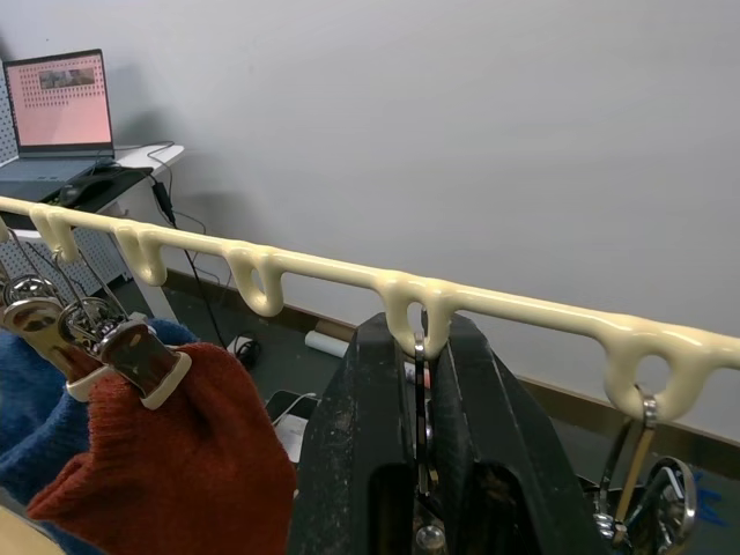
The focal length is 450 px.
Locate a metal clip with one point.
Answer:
(420, 404)

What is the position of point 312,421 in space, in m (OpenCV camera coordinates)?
(-0.008, 0.021, 0.067)

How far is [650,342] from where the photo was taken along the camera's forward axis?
0.072 m

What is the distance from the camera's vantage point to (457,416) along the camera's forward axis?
2.63 inches

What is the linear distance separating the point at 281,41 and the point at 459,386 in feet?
2.804

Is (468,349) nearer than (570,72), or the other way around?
(468,349)

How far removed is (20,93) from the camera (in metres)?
1.013

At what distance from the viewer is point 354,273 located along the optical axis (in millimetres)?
87

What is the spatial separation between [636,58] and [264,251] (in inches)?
25.22

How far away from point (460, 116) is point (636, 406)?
697 millimetres

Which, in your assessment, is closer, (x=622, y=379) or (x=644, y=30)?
(x=622, y=379)

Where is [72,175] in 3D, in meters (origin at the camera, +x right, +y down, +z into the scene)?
(-0.595, -0.212, 0.912)

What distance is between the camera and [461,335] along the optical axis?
3.21 inches

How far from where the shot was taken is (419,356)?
3.17 inches

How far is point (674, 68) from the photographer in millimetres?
539

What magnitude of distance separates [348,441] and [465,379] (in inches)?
0.82

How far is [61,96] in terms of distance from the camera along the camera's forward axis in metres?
0.973

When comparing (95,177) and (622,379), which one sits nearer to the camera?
(622,379)
